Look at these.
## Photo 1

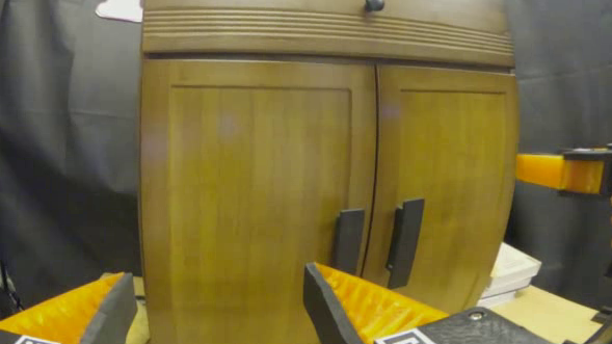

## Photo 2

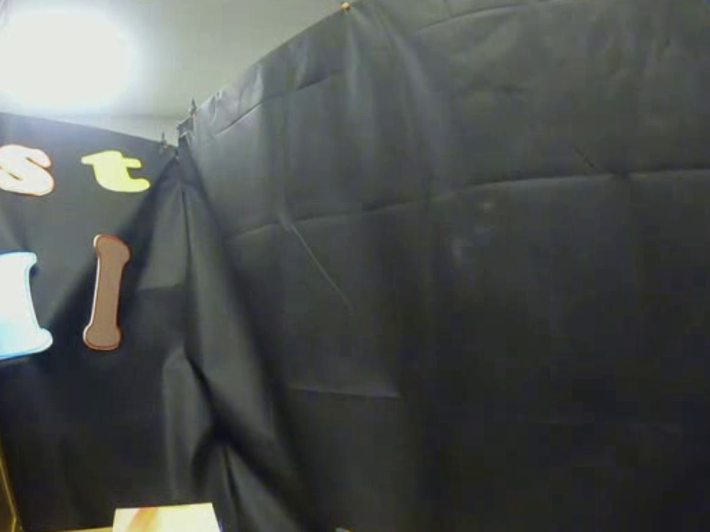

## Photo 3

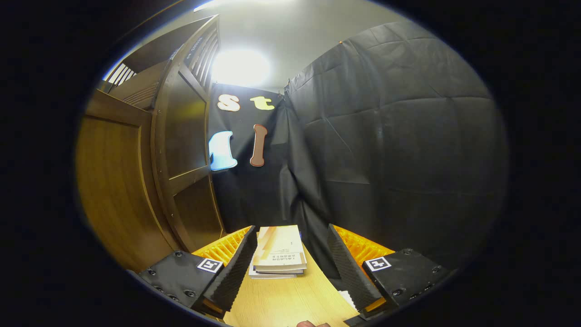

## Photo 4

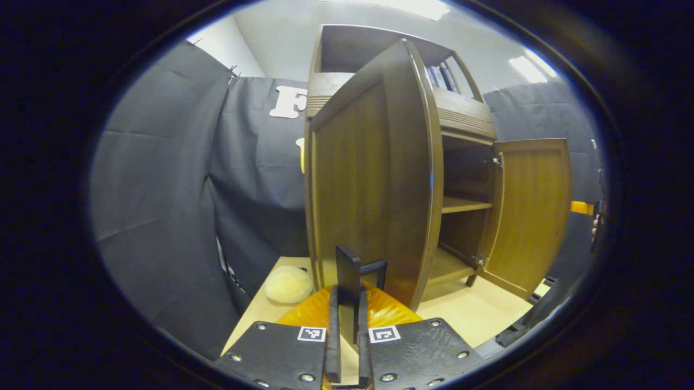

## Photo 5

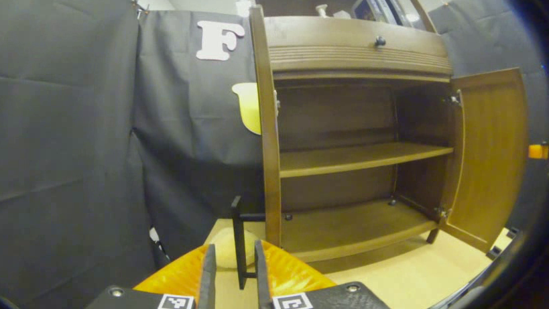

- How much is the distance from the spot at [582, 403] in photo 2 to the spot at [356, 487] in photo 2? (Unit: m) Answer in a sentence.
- Between the spot at [582, 403] in photo 2 and the spot at [356, 487] in photo 2, the distance is 0.469 m.
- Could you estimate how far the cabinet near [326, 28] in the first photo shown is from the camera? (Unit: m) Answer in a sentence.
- The camera sees the cabinet near [326, 28] in the first photo shown at a depth of 0.416 m.
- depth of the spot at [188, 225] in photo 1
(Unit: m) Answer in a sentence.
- The image puts the spot at [188, 225] in photo 1 at a depth of 0.414 m.
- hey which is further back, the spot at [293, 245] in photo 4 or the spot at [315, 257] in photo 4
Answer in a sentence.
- From the camera's viewpoint, the farther of the spot at [293, 245] in photo 4 and the spot at [315, 257] in photo 4 is the spot at [293, 245] in photo 4.
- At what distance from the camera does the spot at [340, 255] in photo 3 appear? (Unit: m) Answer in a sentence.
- The spot at [340, 255] in photo 3 is at a depth of 0.095 m.
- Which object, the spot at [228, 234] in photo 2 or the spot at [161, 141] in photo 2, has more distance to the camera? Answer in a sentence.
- Of the pair the spot at [228, 234] in photo 2 and the spot at [161, 141] in photo 2, the one farther out is the spot at [161, 141] in photo 2.
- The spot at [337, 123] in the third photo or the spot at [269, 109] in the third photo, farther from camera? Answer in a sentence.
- Of the spot at [337, 123] in the third photo and the spot at [269, 109] in the third photo, the one farther from the camera is the spot at [269, 109] in the third photo.
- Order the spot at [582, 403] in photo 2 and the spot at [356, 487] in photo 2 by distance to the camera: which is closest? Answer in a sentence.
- From the camera's viewpoint, the closer of the spot at [582, 403] in photo 2 and the spot at [356, 487] in photo 2 is the spot at [582, 403] in photo 2.
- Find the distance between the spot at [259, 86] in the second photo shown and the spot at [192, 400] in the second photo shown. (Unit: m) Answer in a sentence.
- The segment joining the spot at [259, 86] in the second photo shown and the spot at [192, 400] in the second photo shown has a length of 0.970 m.
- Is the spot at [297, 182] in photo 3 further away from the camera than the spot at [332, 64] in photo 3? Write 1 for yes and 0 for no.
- 1
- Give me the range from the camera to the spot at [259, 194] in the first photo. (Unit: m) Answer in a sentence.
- The image puts the spot at [259, 194] in the first photo at a depth of 0.432 m.
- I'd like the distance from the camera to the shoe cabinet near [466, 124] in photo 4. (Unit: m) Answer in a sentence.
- Along the camera's viewing axis, the shoe cabinet near [466, 124] in photo 4 is 0.376 m out.
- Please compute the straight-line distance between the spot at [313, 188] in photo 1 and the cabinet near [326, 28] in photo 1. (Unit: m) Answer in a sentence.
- Going straight from the spot at [313, 188] in photo 1 to the cabinet near [326, 28] in photo 1 covers 0.247 m.
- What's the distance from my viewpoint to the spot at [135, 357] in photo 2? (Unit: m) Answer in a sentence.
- The spot at [135, 357] in photo 2 lies at roughly 0.958 m from the camera.
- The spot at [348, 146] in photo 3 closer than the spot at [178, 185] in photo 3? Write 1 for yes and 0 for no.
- 0
